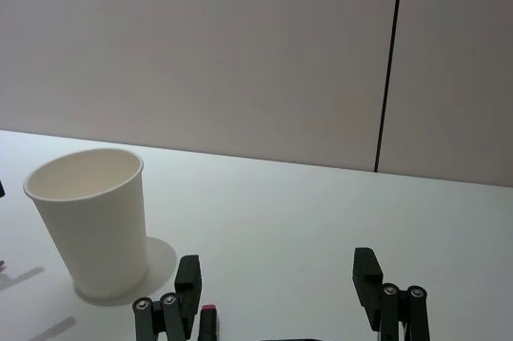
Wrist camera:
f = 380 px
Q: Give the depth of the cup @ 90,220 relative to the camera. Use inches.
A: Roughly 10.9 inches from the viewpoint.
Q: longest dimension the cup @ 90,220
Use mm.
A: 131 millimetres, roughly.
